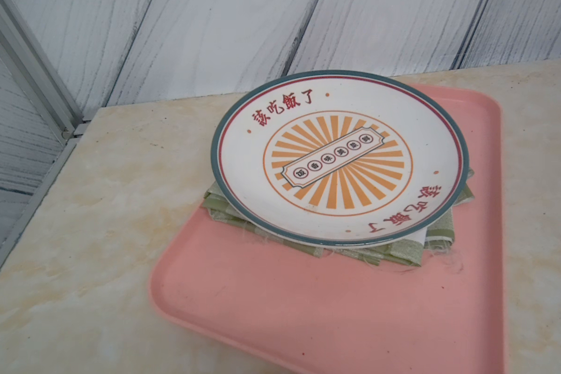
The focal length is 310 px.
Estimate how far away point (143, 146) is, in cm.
32.8
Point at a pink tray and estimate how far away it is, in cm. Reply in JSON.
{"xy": [342, 319], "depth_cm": 19.4}
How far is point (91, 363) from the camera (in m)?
0.19
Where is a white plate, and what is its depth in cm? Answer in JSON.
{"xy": [337, 157], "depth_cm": 26.4}
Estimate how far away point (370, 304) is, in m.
0.20
